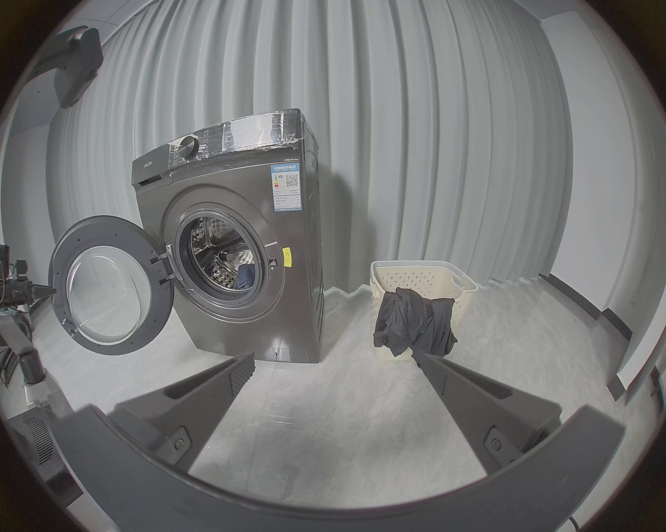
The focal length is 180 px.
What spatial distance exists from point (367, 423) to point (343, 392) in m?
0.143

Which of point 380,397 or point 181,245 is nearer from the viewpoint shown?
point 181,245

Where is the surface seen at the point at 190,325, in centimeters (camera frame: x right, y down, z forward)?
(-59.6, 25.1, 61.0)

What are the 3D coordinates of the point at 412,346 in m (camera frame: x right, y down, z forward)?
(0.270, 0.276, 0.555)

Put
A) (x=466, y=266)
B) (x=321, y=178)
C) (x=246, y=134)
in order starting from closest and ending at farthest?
(x=246, y=134), (x=321, y=178), (x=466, y=266)

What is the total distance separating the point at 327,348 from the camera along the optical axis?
0.758 metres

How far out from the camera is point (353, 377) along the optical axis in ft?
2.055

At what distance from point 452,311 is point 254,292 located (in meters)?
0.639

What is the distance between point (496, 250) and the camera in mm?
1007

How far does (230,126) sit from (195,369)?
0.907 m

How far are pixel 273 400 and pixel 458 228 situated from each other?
1.349 m

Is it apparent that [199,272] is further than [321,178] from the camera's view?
No

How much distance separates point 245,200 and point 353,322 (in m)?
0.755

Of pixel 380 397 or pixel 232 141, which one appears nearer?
pixel 232 141

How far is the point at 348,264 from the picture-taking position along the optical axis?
3.415ft

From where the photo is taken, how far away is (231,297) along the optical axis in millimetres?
576

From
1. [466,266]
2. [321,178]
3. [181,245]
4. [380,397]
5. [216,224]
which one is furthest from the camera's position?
[466,266]

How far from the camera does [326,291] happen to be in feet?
3.771

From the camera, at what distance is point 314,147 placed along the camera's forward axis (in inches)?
21.46

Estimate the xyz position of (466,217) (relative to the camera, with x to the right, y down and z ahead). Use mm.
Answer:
(845, -307, 963)

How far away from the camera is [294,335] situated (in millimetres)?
593

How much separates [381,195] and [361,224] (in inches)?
7.54

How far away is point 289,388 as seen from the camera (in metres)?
0.582
